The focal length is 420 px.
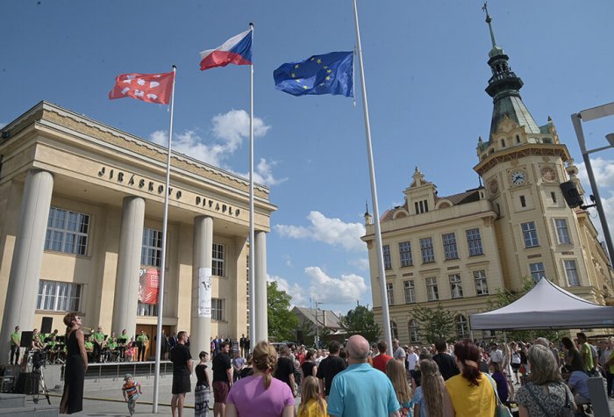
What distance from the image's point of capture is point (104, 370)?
19.1m

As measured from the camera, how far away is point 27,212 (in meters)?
20.3

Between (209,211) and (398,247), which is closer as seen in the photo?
(209,211)

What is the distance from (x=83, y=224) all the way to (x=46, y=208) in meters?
4.93

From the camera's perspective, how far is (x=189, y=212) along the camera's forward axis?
28.7 meters

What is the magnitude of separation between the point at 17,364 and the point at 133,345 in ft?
18.6

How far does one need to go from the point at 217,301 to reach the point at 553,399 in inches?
1218

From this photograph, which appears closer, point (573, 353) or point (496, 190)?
point (573, 353)

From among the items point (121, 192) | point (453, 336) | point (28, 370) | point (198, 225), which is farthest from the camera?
point (453, 336)

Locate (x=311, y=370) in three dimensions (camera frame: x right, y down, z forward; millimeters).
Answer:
(96, 3243, 8344)

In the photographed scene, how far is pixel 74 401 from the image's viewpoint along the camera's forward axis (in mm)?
6406

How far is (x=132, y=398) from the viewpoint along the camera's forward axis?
10.6m

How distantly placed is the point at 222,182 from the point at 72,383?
26123mm

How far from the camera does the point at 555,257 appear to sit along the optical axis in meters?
40.3

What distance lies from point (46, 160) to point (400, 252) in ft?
126

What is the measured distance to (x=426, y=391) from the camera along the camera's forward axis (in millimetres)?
5008

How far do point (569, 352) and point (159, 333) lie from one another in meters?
11.1

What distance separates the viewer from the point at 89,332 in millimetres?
22484

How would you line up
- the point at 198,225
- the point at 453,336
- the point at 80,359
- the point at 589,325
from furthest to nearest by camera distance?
the point at 453,336, the point at 198,225, the point at 589,325, the point at 80,359

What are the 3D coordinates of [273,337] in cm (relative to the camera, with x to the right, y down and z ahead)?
(-483, 1844, 5972)

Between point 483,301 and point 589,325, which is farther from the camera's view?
point 483,301

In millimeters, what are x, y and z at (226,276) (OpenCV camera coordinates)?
(-6482, 5525, 33719)

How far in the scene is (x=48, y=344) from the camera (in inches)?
733
